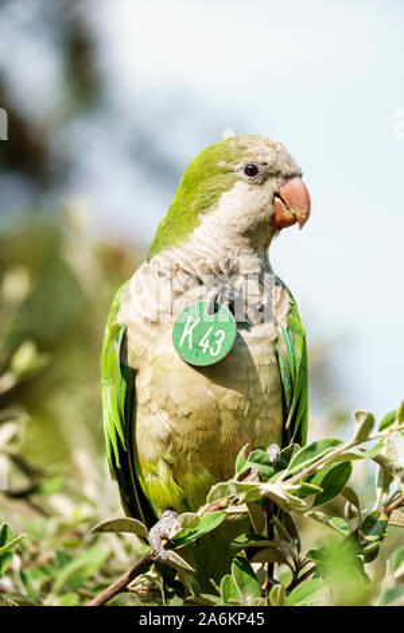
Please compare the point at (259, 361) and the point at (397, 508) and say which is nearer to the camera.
The point at (397, 508), by the look of it.
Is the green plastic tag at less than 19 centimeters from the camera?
No
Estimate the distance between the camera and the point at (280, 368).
Estimated at 41.4 centimeters.
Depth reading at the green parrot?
I'd estimate 40.9 centimeters.
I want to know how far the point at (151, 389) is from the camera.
40.8 centimeters, roughly.
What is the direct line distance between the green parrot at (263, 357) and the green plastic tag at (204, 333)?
Estimated: 2.8 centimeters.
